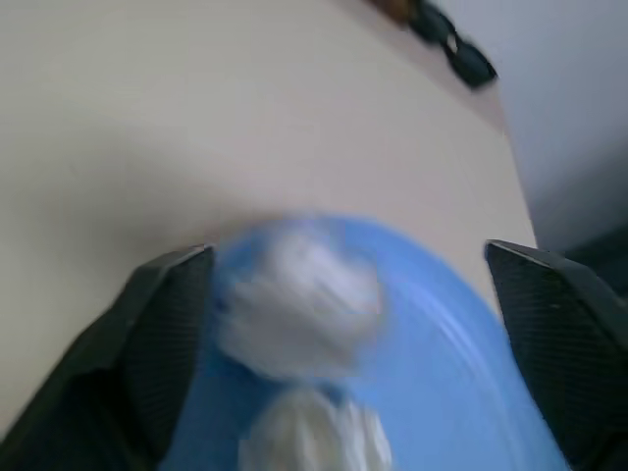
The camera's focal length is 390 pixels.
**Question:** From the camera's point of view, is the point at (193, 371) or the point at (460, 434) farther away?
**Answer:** the point at (460, 434)

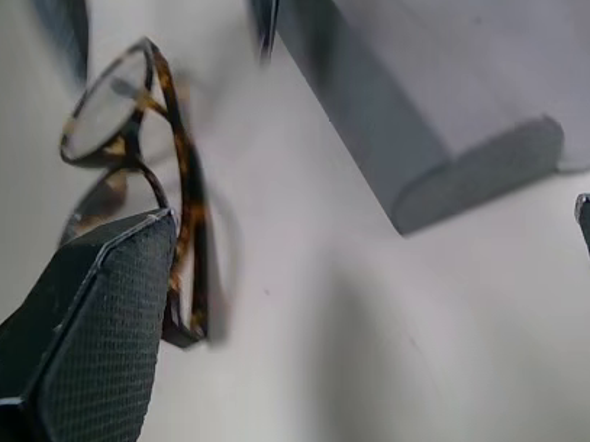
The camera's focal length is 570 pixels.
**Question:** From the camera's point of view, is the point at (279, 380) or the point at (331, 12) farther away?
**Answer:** the point at (331, 12)

